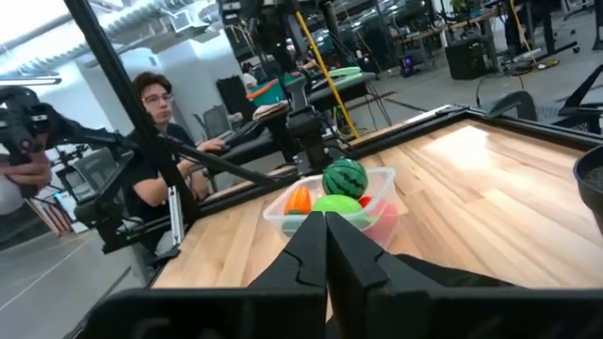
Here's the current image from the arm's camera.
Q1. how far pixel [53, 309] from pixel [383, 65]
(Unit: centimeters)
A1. 507.5 cm

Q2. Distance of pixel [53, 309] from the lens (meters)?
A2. 2.606 m

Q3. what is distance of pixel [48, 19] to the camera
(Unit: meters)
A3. 3.716 m

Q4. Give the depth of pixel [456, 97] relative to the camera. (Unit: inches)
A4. 130.3 in

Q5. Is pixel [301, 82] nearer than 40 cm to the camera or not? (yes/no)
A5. no

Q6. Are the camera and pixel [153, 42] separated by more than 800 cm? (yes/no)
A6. no

